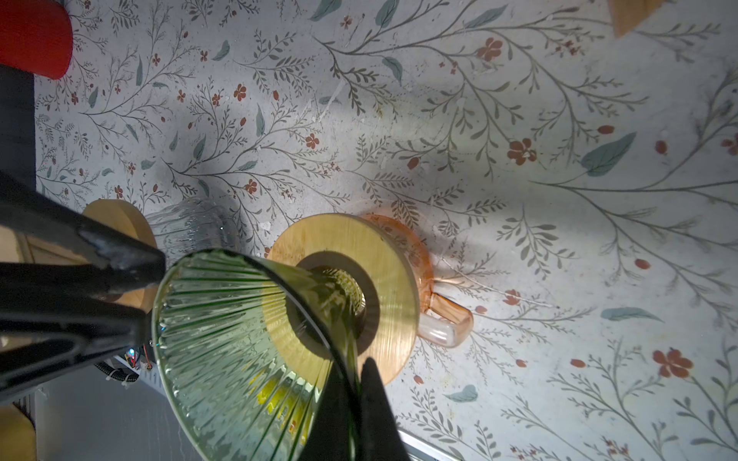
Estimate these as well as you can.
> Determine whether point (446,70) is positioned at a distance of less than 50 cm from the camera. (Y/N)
Y
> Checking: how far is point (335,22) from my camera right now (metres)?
0.237 m
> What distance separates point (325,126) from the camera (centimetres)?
24.9 cm
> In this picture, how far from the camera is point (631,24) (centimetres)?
16.2 cm
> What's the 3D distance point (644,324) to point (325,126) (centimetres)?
28.1 cm
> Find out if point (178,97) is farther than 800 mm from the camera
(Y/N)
N
